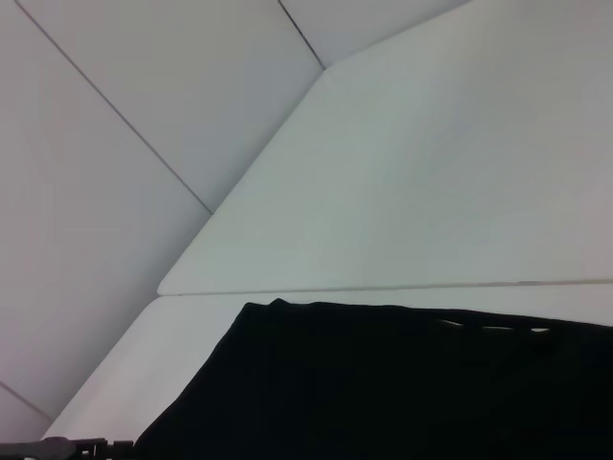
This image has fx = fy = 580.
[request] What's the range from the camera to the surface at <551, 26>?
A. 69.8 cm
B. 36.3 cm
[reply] A
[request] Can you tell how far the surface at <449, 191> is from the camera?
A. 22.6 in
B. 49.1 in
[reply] A
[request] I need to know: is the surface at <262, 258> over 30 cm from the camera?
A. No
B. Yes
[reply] B
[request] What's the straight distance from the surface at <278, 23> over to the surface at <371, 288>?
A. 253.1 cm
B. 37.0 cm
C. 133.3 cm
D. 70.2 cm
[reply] D
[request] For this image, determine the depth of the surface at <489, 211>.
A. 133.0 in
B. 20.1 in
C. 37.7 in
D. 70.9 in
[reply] B
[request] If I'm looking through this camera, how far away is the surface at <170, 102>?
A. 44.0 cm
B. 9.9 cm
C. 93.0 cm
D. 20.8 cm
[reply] C
